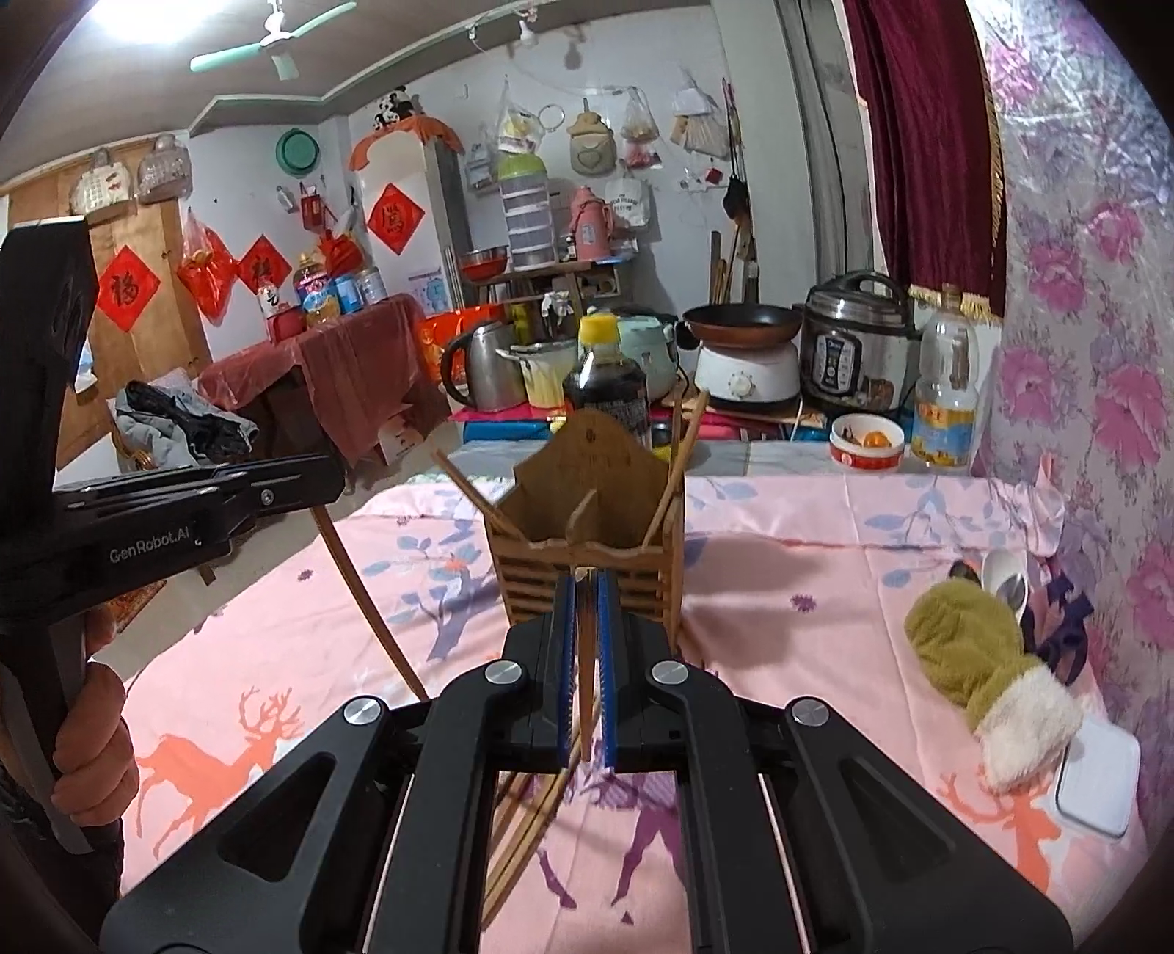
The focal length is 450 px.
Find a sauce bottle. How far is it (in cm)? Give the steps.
Pixel: (609, 382)
Opposite edges: (564, 386), (646, 380)
Size in pixels = √((646 - 564)² + (386 - 380)²) = 82 px
Real size ≈ 6.9 cm
Distance from the camera = focal length · real size / size in pixels = 450 · 6.9 / 82 = 37.9 cm
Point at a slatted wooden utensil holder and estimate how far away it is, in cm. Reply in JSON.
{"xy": [585, 498], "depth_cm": 35.2}
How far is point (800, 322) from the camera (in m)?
0.782
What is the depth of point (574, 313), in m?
2.034
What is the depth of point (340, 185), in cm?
229.1
